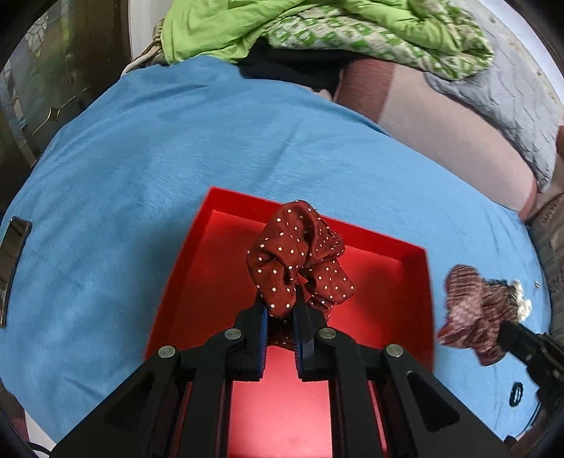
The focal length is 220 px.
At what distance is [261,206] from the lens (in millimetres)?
195

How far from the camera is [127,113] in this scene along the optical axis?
0.856 feet

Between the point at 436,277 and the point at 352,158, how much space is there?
0.214 metres

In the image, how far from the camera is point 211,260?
18.4 centimetres

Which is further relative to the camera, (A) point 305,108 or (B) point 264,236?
(A) point 305,108

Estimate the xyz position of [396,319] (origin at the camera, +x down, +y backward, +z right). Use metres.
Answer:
(0.085, -0.188, 0.119)

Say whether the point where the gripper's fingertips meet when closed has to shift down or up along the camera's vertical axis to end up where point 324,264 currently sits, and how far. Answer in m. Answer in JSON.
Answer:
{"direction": "up", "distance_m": 0.019}

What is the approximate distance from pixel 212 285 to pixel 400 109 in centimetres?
49.6

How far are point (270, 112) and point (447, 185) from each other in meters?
0.388

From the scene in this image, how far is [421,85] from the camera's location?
1.042 feet

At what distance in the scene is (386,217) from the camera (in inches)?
10.26

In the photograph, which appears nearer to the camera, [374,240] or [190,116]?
[374,240]

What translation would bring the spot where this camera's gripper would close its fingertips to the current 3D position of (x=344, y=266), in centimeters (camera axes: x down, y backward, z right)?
(-0.4, -7.7, 6.4)

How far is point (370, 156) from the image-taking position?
32.8 centimetres

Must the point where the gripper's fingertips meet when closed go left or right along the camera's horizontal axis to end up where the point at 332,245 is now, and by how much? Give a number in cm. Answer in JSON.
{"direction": "right", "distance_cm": 2.9}

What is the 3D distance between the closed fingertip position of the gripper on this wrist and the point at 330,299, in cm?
3.2

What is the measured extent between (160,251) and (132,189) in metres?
0.091

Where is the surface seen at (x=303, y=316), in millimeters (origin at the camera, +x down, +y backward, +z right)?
(35, -89, 10)

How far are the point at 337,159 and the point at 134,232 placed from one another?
27.9cm

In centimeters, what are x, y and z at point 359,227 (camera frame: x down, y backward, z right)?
(-0.8, -19.6, 7.4)

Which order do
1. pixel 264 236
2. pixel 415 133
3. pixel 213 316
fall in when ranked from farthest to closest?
pixel 415 133, pixel 213 316, pixel 264 236

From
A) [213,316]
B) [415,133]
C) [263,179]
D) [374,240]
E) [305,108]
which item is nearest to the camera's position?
[213,316]

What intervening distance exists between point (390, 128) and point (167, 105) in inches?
18.20

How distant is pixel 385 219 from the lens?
258 mm

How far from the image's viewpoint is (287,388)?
14.2 cm

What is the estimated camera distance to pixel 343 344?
0.070 m

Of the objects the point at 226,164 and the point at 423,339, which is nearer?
the point at 423,339
